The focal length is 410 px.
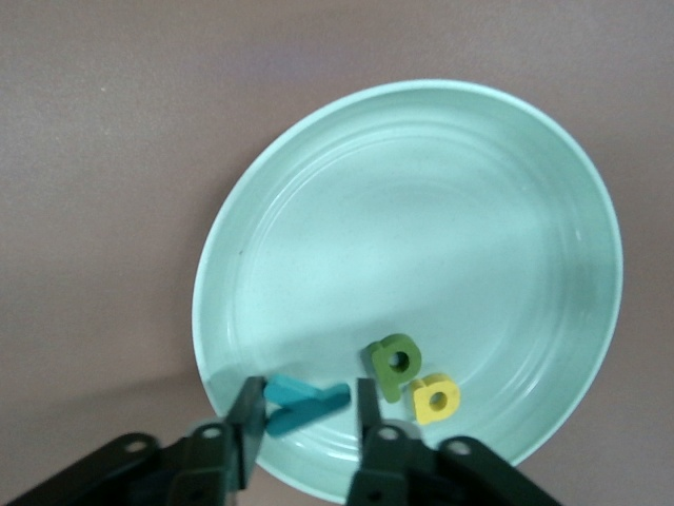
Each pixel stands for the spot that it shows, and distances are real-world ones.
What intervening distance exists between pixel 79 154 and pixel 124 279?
5.6cm

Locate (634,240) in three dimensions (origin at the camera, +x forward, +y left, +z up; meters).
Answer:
(0.221, -0.162, 0.008)

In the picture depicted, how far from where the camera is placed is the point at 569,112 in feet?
0.65

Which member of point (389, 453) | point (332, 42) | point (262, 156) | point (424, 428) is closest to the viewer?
point (389, 453)

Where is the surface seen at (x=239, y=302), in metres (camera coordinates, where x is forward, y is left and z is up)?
(0.179, 0.044, -0.021)

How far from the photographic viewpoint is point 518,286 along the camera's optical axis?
0.692ft

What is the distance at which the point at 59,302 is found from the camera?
0.18 metres

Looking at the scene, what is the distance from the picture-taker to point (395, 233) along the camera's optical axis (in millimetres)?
194

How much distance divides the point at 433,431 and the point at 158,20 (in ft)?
0.77

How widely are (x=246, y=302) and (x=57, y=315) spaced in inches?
3.32

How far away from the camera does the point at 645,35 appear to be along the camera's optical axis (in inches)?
7.76

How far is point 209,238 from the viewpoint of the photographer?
15.4 cm

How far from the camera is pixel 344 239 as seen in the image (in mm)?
190

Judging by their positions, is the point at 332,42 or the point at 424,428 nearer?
the point at 332,42

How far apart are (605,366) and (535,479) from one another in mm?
81

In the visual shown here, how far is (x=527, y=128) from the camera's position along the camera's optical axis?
0.17m

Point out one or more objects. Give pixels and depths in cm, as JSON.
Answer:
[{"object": "green plate", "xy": [421, 190], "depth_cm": 19.1}]

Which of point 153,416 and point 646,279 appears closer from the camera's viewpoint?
point 153,416
